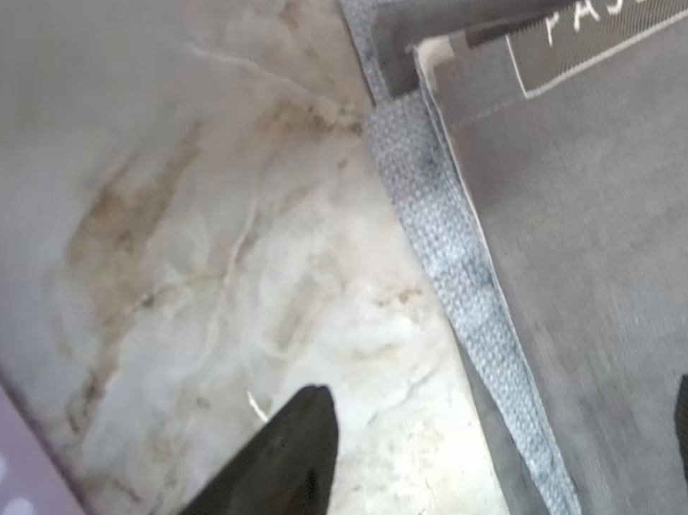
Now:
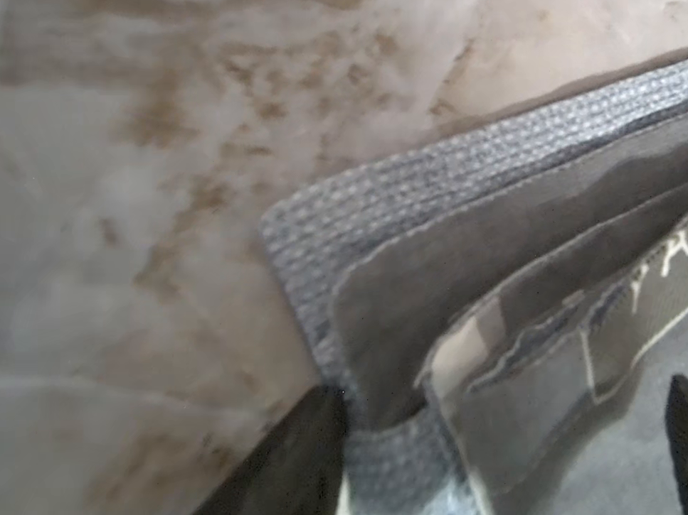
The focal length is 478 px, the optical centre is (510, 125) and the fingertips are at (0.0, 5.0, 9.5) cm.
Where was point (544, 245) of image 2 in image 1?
[502, 16]
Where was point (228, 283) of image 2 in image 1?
[322, 25]
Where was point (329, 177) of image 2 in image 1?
out of view
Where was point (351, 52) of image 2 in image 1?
out of view
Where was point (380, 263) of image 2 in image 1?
[397, 13]
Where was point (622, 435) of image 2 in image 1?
[549, 128]
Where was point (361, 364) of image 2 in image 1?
[387, 69]
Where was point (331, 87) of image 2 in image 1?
out of view
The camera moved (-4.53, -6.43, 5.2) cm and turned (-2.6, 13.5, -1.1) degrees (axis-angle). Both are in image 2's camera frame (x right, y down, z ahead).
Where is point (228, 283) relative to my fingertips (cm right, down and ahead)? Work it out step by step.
Same point in image 1: (322, 25)
Lens distortion: small
With the camera's turn undone = (322, 25) rotated by (2.6, -13.5, 1.1) degrees = (175, -19)
Shift in y = -19 - 283 = -302 px
Pixels from centre = -19 - 125 = -144 px
Depth = (focal length * move down - pixels from centre * move ahead) / shift = (478 * (-6.43) - (-144) * 5.2) / (-302) = (-3073.54 - (-748.8)) / (-302) = -2324.74 / (-302) = 7.7 cm
Right of the camera = (x - centre x) * depth / focal length = (228 - 510) * 7.7 / 478 = -4.5 cm
Down from the camera = (y - centre y) * depth / focal length = (283 - 125) * 7.7 / 478 = 2.5 cm
Offset = (right, down, depth) - fingertips = (-4.5, 2.5, 7.7) - (0.0, 5.0, 9.5) = (-4.5, -2.5, -1.8) cm
Is that point where the fingertips would close? no
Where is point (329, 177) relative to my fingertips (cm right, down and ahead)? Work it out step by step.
Same point in image 1: out of view, so can't triangulate
Estimated depth: about 8.8 cm
Right of the camera = (x - centre x) * depth / focal length = (329 - 510) * 8.8 / 478 = -3.3 cm
Down from the camera = (y - centre y) * depth / focal length = (177 - 125) * 8.8 / 478 = 1.0 cm
Offset = (right, down, depth) - fingertips = (-3.3, 1.0, 8.8) - (0.0, 5.0, 9.5) = (-3.3, -4.0, -0.7) cm
Is that point where the fingertips would close? no
